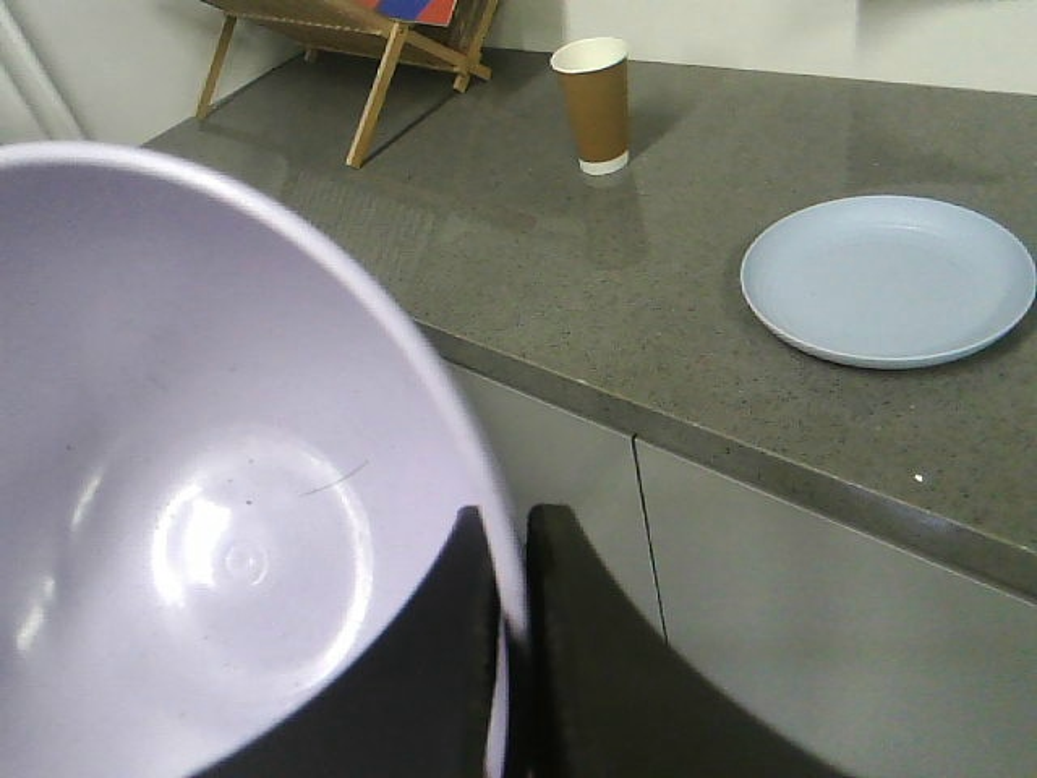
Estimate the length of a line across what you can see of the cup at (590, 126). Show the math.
Real span ≈ 15.0 cm
Edge pixels: (588, 39), (592, 174)
Apparent span = √((592 − 588)² + (174 − 39)²) = 135 px
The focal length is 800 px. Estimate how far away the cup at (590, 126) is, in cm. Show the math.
Distance from the camera = focal length × real span ÷ apparent span = 800 × 15.0 ÷ 135 = 88.9 cm
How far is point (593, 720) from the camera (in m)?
0.07
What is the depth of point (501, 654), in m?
0.10
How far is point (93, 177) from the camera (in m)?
0.12
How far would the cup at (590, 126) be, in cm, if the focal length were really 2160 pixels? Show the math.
Distance from the camera = focal length × real span ÷ apparent span = 2160 × 15.0 ÷ 135 = 240.0 cm
